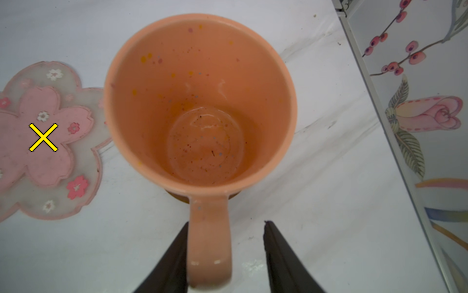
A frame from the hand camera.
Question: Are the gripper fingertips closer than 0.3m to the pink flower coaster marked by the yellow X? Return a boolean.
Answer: true

